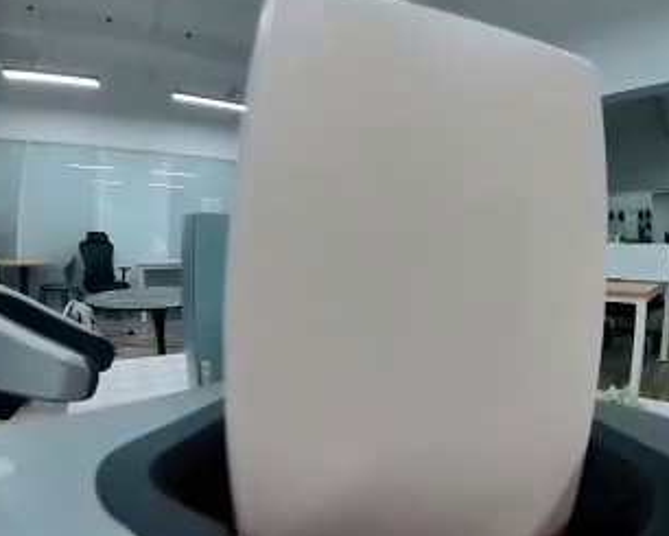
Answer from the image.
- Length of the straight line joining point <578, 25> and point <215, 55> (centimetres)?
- 440.4 centimetres
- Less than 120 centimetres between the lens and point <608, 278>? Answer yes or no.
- no
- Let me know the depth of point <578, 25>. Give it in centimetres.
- 172.4 centimetres
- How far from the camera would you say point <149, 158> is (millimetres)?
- 4693 millimetres
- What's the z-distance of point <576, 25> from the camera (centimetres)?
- 173.8 centimetres
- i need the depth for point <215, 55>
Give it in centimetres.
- 403.3 centimetres
